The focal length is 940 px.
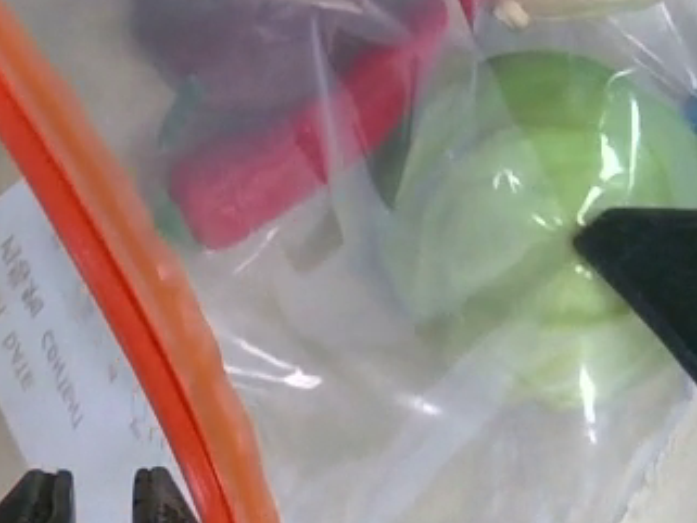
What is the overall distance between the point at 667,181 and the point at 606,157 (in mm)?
21

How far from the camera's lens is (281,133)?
0.240m

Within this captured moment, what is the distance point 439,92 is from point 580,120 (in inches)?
1.41

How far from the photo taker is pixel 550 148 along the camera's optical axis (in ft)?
0.821

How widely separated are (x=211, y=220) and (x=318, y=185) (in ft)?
0.104

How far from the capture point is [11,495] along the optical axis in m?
0.116

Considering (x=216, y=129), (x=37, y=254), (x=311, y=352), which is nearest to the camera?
(x=37, y=254)

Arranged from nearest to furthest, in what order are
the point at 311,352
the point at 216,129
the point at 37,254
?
the point at 37,254 < the point at 216,129 < the point at 311,352

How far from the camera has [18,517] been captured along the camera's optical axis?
0.108 meters

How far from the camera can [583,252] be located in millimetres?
232

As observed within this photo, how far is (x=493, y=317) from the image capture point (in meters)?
0.249

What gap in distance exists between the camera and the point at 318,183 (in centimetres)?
25.0

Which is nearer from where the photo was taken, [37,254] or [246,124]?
[37,254]

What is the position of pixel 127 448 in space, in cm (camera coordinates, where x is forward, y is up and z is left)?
(23.4, -4.8, 5.7)

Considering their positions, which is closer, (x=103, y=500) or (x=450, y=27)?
(x=103, y=500)

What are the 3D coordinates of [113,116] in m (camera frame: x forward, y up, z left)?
(0.230, 0.037, 0.059)

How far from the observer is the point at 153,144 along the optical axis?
23.6cm

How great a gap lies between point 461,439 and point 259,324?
116 mm

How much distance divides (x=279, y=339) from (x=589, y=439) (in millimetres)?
184

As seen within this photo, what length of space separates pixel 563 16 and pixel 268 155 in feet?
0.308

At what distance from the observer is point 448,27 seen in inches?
10.04

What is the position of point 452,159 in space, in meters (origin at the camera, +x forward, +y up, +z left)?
(0.246, 0.025, -0.024)

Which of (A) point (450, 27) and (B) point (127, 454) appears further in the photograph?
(A) point (450, 27)
